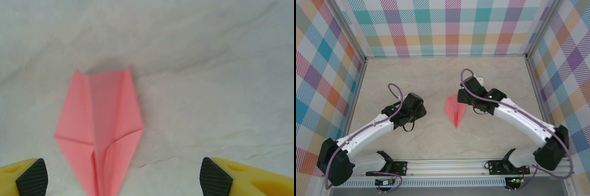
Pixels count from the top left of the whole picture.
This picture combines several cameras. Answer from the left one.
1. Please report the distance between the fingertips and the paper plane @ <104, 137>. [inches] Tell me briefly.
approx 8.3 inches
